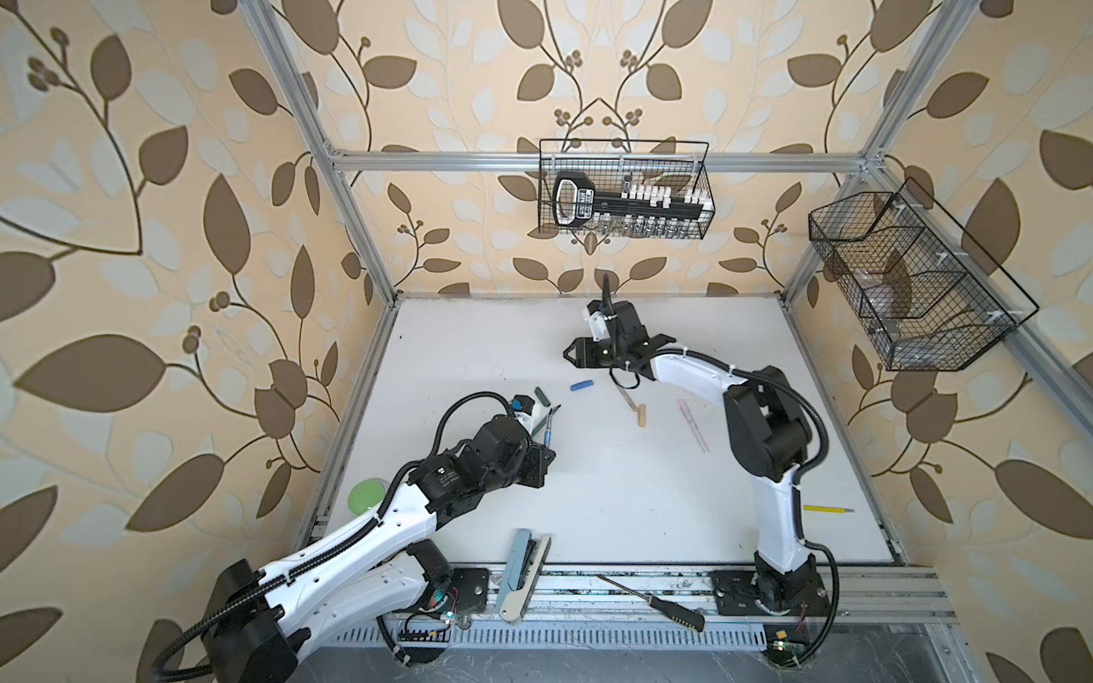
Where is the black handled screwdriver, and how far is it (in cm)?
(687, 618), 70.6 cm
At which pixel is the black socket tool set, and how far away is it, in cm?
(575, 200), 84.8 cm
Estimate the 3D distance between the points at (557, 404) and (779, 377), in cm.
53.7
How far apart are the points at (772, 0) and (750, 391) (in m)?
0.681
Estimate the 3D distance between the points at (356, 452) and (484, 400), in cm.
41.7
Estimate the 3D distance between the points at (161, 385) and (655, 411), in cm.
87.3
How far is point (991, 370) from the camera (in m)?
0.676
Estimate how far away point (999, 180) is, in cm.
66.2
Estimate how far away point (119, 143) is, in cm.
51.9
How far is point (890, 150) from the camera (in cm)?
88.8
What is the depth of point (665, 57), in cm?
78.5
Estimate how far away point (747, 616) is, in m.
0.731
